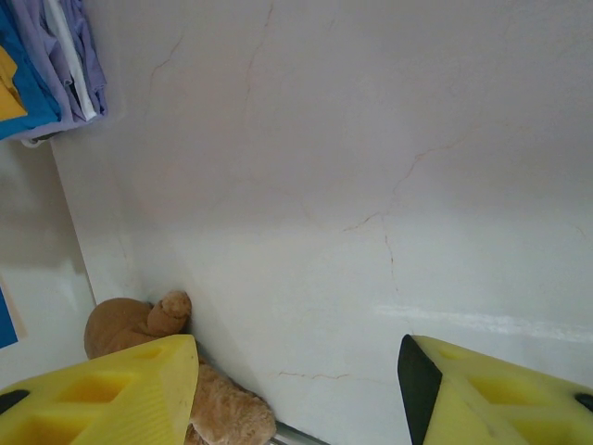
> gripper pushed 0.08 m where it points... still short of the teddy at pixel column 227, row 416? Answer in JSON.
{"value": true}
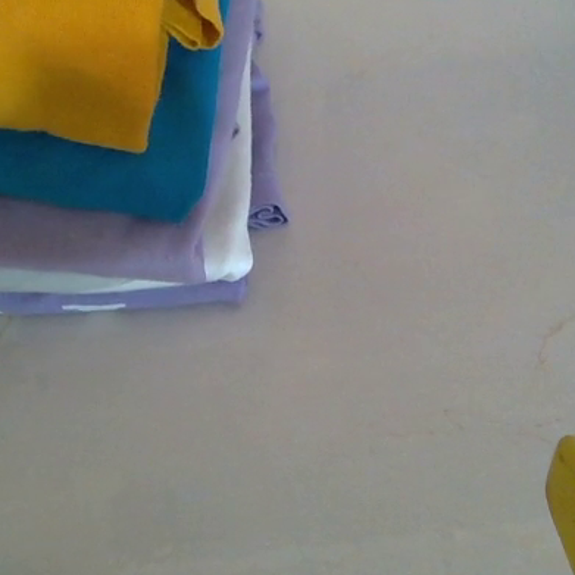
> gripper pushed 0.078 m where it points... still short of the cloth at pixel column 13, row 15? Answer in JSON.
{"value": false}
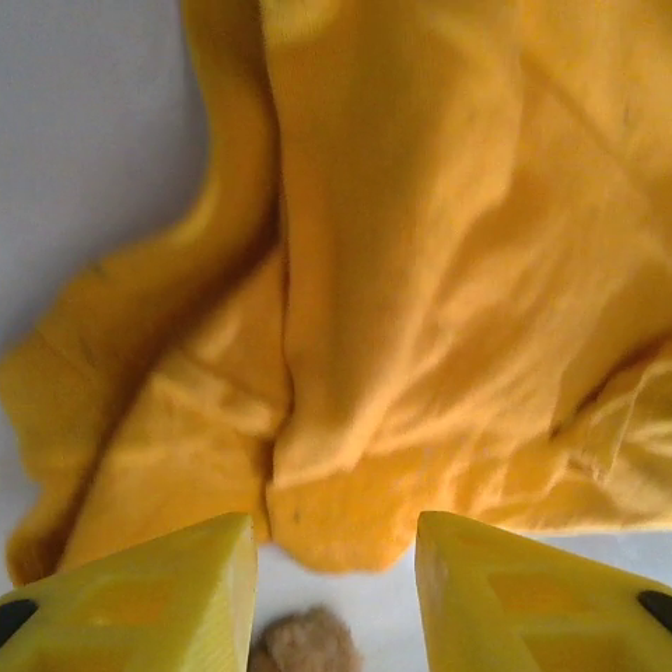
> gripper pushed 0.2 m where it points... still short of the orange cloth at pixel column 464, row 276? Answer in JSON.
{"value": false}
